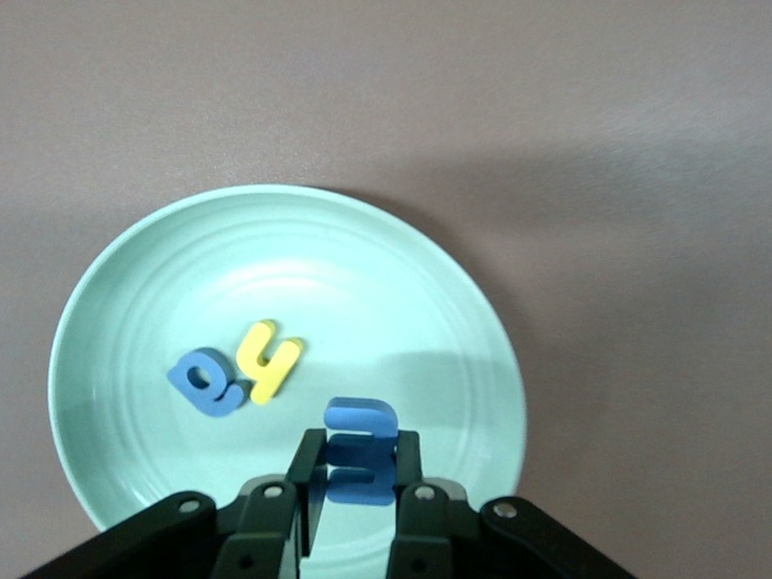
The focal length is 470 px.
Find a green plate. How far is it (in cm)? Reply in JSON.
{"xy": [398, 328], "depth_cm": 20.2}
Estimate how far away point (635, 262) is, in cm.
19.9
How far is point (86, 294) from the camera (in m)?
0.190
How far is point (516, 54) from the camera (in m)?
0.184
